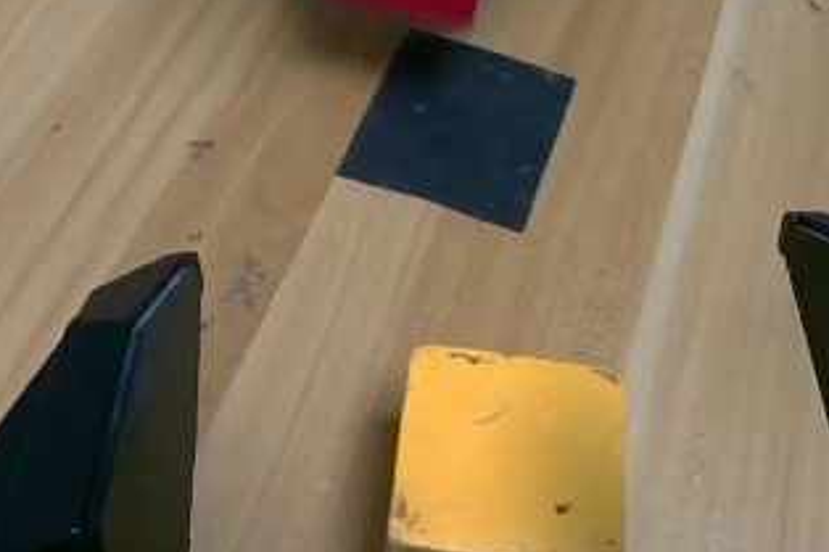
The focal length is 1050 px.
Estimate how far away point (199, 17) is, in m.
0.292
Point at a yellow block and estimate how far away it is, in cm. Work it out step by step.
Location: (505, 479)
Edge pixels: (392, 470), (624, 501)
Size in pixels = √((624 - 392)² + (501 - 470)²) = 234 px
Actual size ≈ 4.0 cm
Distance = focal length × actual size / size in pixels = 1050 × 4.0 / 234 = 17.9 cm
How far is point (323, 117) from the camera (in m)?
0.273
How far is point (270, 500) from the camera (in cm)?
21.5
